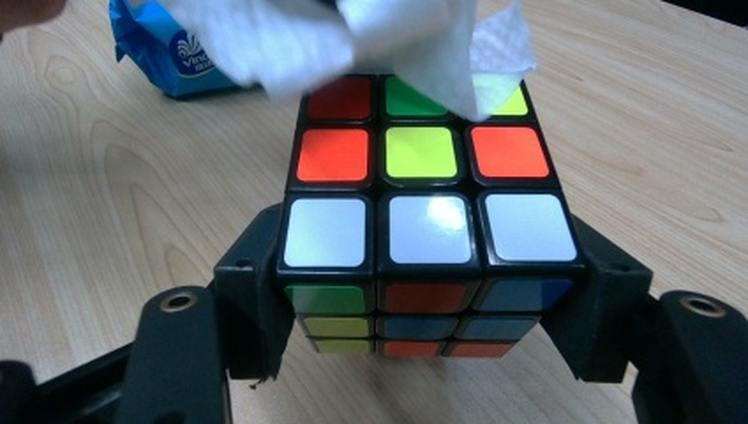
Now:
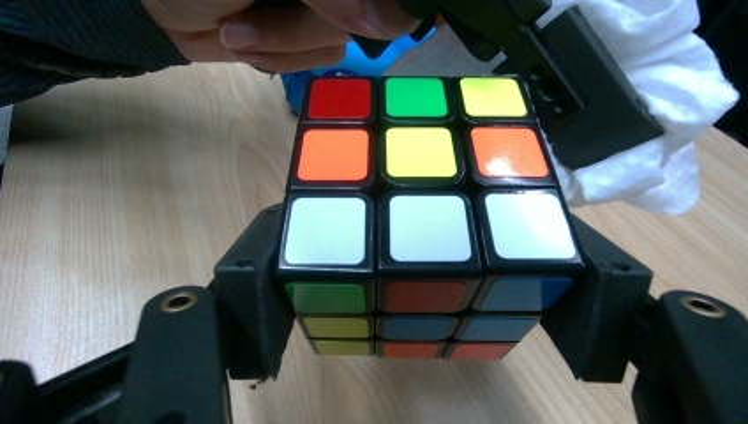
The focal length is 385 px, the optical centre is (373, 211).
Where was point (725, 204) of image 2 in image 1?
[658, 66]
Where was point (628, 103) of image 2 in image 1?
out of view
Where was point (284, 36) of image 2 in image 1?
out of view
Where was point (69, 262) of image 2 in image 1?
out of view
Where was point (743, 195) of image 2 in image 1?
[674, 52]
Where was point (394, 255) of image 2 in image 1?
moved
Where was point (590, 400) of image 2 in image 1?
hidden
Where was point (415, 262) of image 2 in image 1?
moved
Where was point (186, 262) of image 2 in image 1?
[50, 292]
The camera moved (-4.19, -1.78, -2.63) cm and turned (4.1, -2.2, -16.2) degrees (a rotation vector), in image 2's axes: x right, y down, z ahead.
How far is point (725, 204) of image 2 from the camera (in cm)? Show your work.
In image 1: (658, 66)
Lens distortion: small
With the camera's turn undone = (658, 66) rotated by (-4.1, 2.2, 16.2) degrees = (702, 180)
Parallax in y = 180 - 204 = -24 px
Pixels from centre = 180 - 211 = -31 px
Depth = (focal length * move down - pixels from centre * move ahead) / parallax = (385 * (-1.78) - (-31) * (-2.63)) / (-24) = (-685.3 - 81.53) / (-24) = -766.83 / (-24) = 32.0 cm
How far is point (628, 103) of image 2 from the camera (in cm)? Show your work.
In image 1: out of view, so can't triangulate
Depth by eye ~ 9.0 cm
